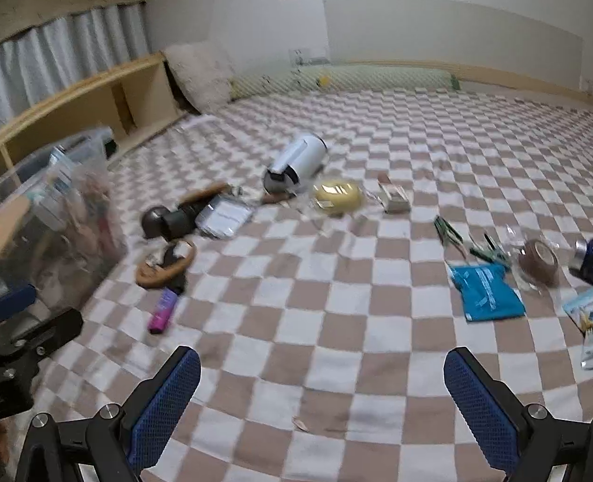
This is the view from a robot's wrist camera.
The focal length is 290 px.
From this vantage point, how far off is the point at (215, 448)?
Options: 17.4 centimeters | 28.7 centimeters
17.4 centimeters
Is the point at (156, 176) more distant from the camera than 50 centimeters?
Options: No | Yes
Yes
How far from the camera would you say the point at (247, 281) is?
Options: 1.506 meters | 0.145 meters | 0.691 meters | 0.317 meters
0.317 meters
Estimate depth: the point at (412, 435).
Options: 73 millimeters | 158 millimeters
158 millimeters
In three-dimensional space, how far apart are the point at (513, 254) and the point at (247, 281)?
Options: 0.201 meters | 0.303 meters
0.303 meters
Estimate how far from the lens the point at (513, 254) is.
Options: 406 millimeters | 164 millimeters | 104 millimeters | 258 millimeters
258 millimeters
